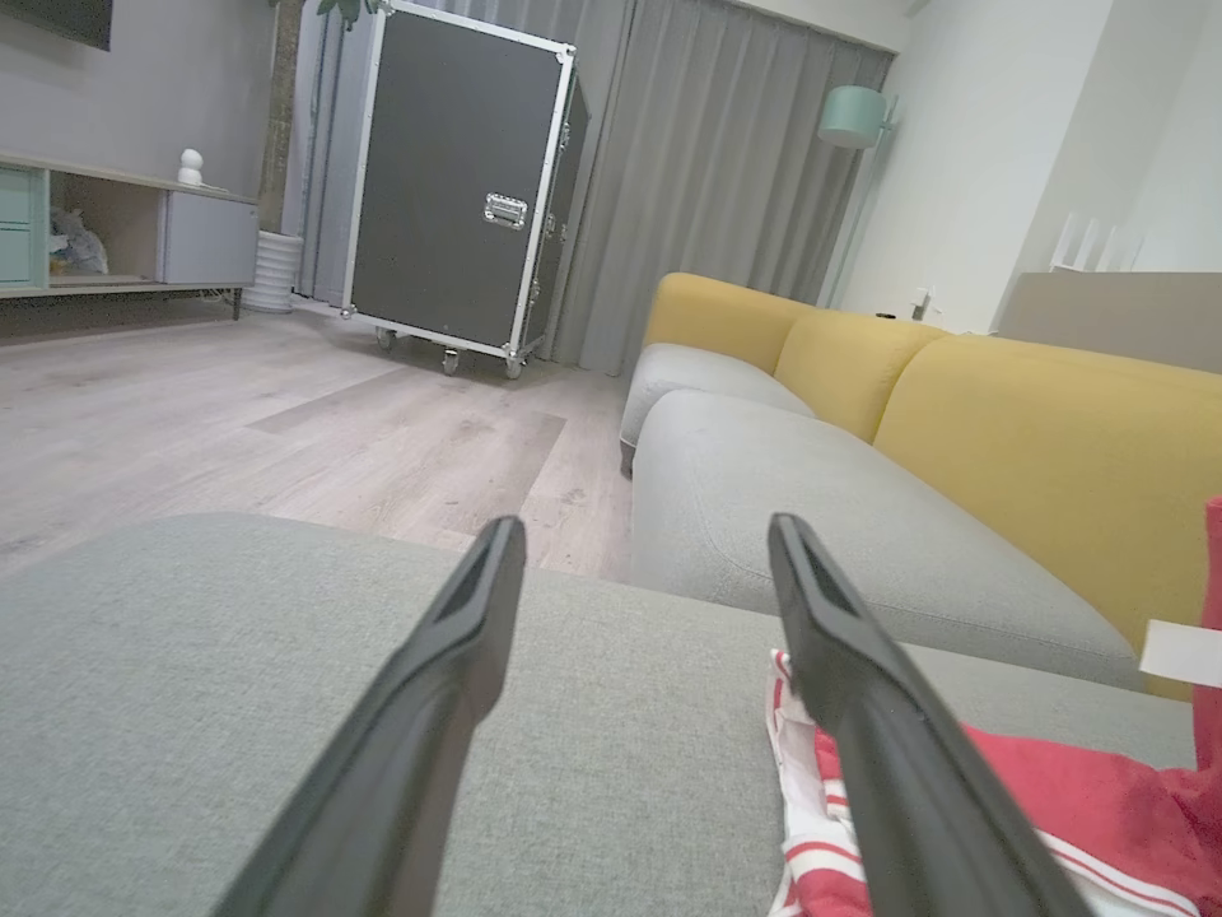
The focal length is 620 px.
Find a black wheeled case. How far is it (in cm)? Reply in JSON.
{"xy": [456, 178], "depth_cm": 235.5}
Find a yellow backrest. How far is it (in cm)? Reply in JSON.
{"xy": [1100, 419], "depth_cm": 93.1}
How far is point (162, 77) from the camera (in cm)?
221.5
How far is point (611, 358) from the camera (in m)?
3.67
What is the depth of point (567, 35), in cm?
316.8
